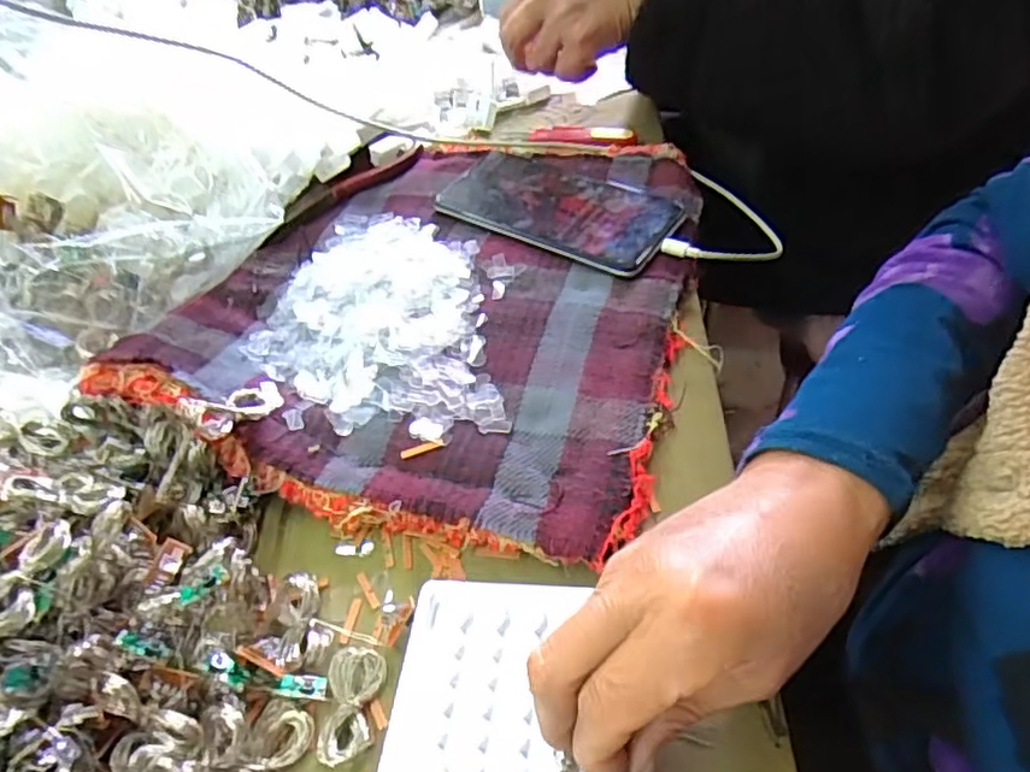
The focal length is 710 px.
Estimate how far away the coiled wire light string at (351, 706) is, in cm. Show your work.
Edge pixels: (362, 645), (342, 765)
True size ~ 5.1 cm
Size in pixels = sqrt((362 - 342)**2 + (765 - 645)**2) = 122 px
Depth = focal length * true size / size in pixels = 710 * 5.1 / 122 = 29.7 cm
